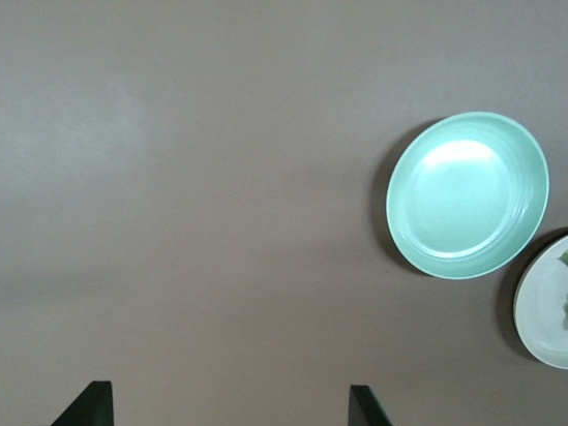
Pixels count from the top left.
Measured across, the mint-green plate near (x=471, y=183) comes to 19.7 cm.
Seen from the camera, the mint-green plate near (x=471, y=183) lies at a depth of 49.0 cm.
